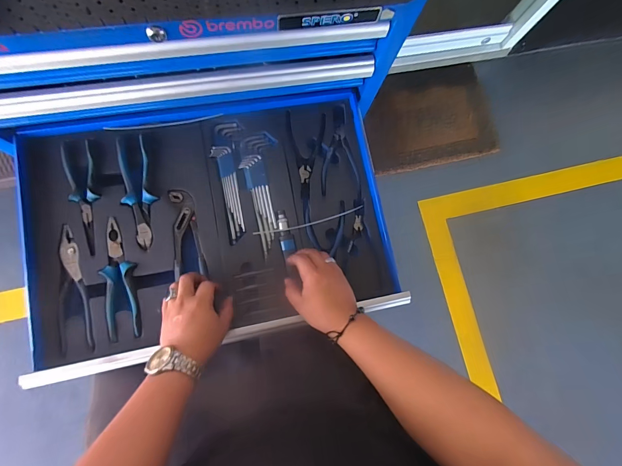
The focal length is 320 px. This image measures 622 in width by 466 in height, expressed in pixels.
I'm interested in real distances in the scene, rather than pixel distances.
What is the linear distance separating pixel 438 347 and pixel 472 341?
159mm

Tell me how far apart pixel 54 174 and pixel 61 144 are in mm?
53

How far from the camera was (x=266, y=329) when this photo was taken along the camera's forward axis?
1.641 ft

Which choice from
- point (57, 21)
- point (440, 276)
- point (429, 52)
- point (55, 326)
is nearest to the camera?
point (57, 21)

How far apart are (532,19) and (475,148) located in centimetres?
57.6

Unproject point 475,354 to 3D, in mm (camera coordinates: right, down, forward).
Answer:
(694, 513, 1355)

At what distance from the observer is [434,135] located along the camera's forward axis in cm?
142.2

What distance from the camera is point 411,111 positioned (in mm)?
1416

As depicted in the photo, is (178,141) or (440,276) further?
(440,276)

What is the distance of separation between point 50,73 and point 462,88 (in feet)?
4.950

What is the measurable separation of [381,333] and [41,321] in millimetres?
528

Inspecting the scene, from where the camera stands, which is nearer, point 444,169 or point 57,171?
point 57,171

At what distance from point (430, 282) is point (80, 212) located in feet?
4.053

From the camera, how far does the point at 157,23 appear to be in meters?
0.367

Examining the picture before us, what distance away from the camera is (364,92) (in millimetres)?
600

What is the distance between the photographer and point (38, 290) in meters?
0.513

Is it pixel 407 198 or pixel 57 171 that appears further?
pixel 407 198

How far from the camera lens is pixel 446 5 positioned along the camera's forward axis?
2.075 meters

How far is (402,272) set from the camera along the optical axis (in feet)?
4.625

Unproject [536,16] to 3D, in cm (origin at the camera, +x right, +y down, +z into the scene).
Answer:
(94.9, -91.0, 135.1)

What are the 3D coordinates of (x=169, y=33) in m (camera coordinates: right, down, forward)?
(-0.166, -0.235, 0.378)

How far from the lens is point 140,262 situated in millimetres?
541

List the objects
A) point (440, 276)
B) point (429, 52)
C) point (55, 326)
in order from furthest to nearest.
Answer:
point (429, 52) > point (440, 276) > point (55, 326)
